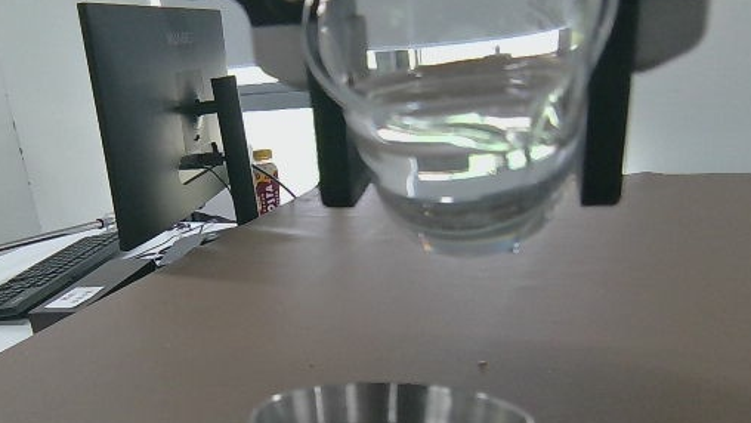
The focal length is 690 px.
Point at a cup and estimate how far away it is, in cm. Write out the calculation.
Position in the image: (453, 45)
Edges: (330, 94), (586, 94)
Apparent size = 586 - 330 = 256 px
Real size ≈ 7.1 cm
Depth = focal length * real size / apparent size = 690 * 7.1 / 256 = 19.1 cm
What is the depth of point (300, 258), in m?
0.929
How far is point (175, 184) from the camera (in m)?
1.065
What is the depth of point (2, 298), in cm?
114.6
